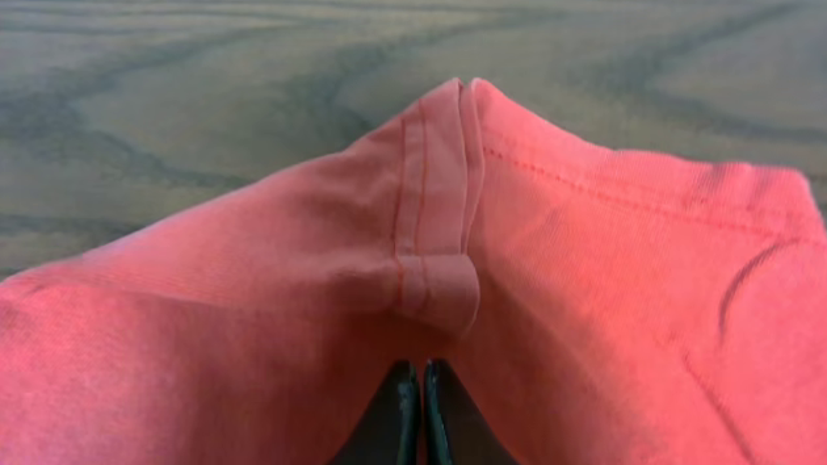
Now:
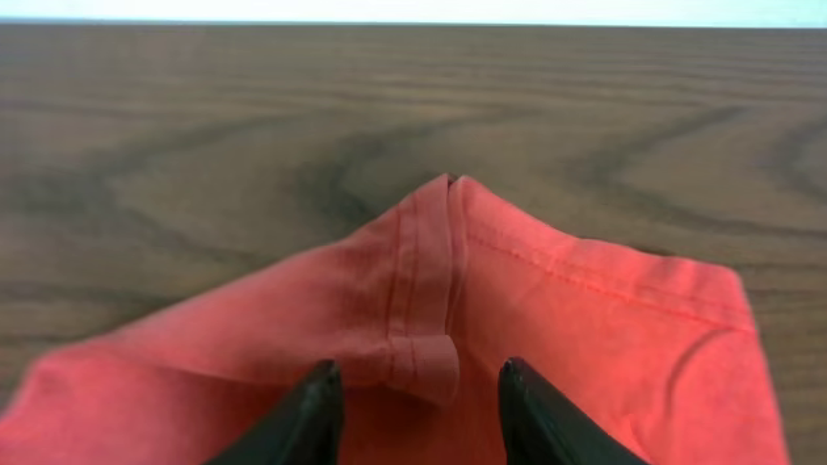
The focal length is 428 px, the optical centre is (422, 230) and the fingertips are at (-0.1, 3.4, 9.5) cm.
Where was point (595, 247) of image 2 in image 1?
[632, 158]
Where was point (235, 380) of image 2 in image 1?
[222, 306]
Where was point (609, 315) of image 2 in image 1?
[651, 232]
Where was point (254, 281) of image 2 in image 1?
[237, 197]
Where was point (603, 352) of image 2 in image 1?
[643, 272]
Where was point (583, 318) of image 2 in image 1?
[620, 235]
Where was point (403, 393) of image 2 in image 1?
[415, 321]
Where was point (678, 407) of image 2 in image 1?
[733, 331]
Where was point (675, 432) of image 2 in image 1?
[730, 359]
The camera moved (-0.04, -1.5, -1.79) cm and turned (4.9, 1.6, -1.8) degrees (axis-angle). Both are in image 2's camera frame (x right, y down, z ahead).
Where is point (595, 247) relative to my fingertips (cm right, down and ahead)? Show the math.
Match in image 1: (632, 158)
Lens distortion: small
With the camera's turn undone = (632, 158) rotated by (-4.9, -1.6, 1.8) degrees = (617, 202)
Parallax in y = 202 − 247 = -45 px
Pixels from centre = 202 − 230 = -28 px
Depth = (focal length × move down − pixels from centre × move ahead) / parallax = (428 × (-1.5) − (-28) × (-1.79)) / (-45) = (-642 − 50.12) / (-45) = -692.12 / (-45) = 15.4 cm
Right of the camera = (x − centre x) × depth / focal length = (595 − 422) × 15.4 / 428 = 6.2 cm
Down from the camera = (y − centre y) × depth / focal length = (247 − 230) × 15.4 / 428 = 0.6 cm
Offset = (right, down, depth) − fingertips = (6.2, 0.6, 15.4) − (-0.1, 3.4, 9.5) = (6.3, -2.8, 5.9) cm
Would closing now pinch that exact spot? no
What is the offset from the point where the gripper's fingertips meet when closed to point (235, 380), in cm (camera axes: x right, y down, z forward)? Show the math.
Match in image 1: (222, 306)
Lens distortion: small
With the camera's turn undone = (222, 306) rotated by (-4.9, -1.6, 1.8) degrees = (200, 339)
Parallax in y = 339 − 380 = -41 px
Pixels from centre = 339 − 230 = 109 px
Depth = (focal length × move down − pixels from centre × move ahead) / parallax = (428 × (-1.5) − 109 × (-1.79)) / (-41) = (-642 − (-195.11)) / (-41) = -446.89 / (-41) = 10.9 cm
Right of the camera = (x − centre x) × depth / focal length = (235 − 422) × 10.9 / 428 = -4.8 cm
Down from the camera = (y − centre y) × depth / focal length = (380 − 230) × 10.9 / 428 = 3.8 cm
Offset = (right, down, depth) − fingertips = (-4.8, 3.8, 10.9) − (-0.1, 3.4, 9.5) = (-4.7, 0.4, 1.4) cm
Would closing now pinch that exact spot? maybe
